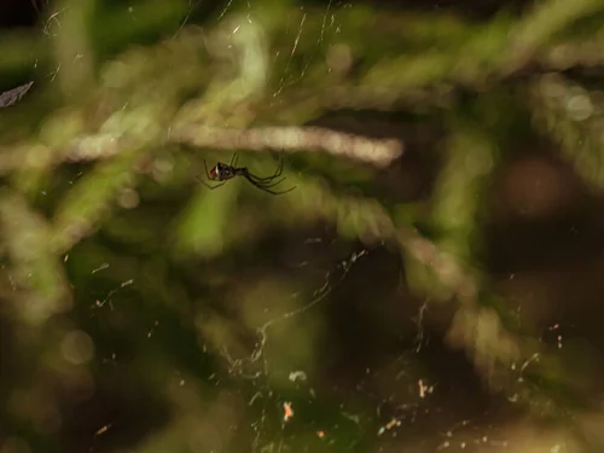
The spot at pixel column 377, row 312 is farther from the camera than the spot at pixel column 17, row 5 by 4.1 centimeters.
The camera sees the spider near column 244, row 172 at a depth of 11.6 centimeters.
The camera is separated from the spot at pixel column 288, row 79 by 11.1 centimeters.
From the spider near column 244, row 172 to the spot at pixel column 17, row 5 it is 3.2 centimeters.
